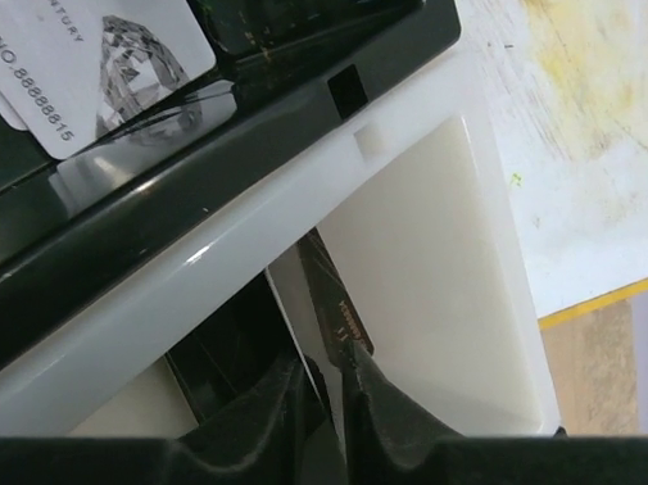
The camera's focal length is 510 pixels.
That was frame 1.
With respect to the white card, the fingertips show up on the right side of the frame.
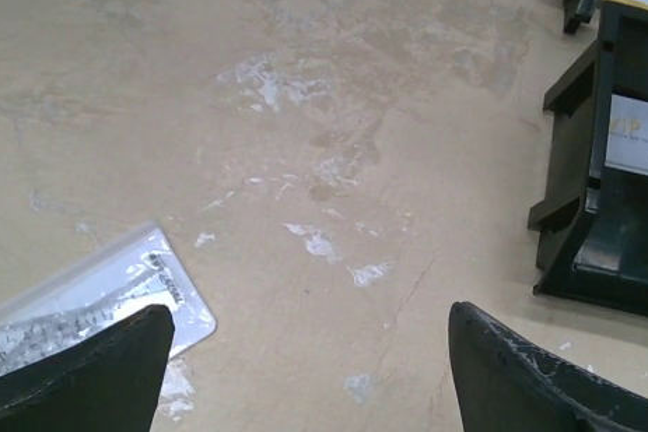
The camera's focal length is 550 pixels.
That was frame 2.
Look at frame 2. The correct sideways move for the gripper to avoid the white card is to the left.
